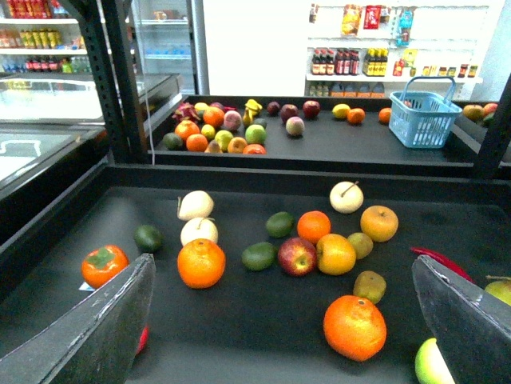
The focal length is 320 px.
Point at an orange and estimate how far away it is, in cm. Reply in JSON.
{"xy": [355, 326], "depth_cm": 47.1}
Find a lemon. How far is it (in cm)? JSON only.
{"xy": [208, 130], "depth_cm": 130.7}
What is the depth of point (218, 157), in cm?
102.8
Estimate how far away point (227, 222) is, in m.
0.823
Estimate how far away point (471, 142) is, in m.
1.128
